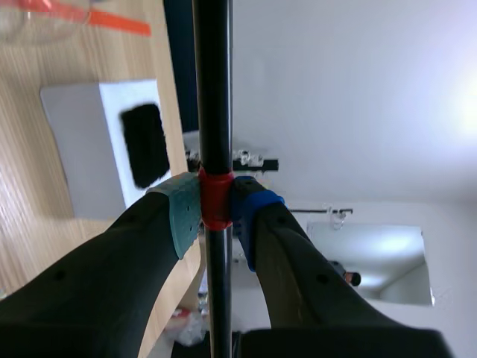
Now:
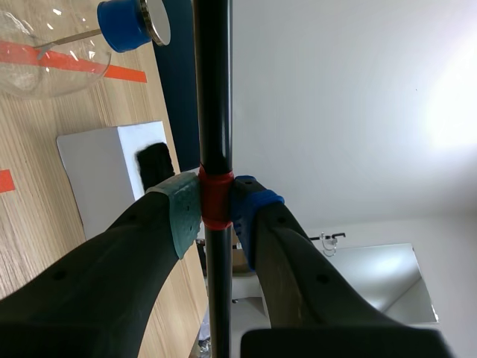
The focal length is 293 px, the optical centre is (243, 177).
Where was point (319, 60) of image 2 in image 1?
[351, 23]
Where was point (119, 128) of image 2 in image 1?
[101, 86]
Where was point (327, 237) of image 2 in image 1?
[334, 211]
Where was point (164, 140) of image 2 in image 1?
[156, 100]
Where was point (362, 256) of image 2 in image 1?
[368, 234]
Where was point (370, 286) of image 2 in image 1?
[373, 263]
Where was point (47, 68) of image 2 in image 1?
[28, 14]
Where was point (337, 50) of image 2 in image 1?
[374, 13]
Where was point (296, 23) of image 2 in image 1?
out of view
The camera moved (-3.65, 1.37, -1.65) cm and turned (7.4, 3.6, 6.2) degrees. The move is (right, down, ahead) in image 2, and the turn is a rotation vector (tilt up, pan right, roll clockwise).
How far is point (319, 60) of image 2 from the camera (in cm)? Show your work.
In image 1: (351, 23)
Lens distortion: small
Corrected for the turn = (351, 23) rotated by (-7.4, -3.6, -6.2) degrees = (311, 62)
Disparity in x = 311 - 319 = -8 px, too small to triangulate
Depth by eye: about 141.9 cm
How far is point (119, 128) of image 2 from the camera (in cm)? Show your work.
In image 1: (101, 86)
Lens distortion: small
Corrected for the turn = (101, 86) rotated by (-7.4, -3.6, -6.2) degrees = (75, 140)
Disparity in x = 75 - 119 = -44 px
Pixels from centre = 75 - 243 = -168 px
Depth = (focal length * move right - pixels from centre * move ahead) / disparity = (293 * (-3.65) - (-168) * (-1.65)) / (-44) = (-1069.45 - 277.2) / (-44) = -1346.65 / (-44) = 30.6 cm
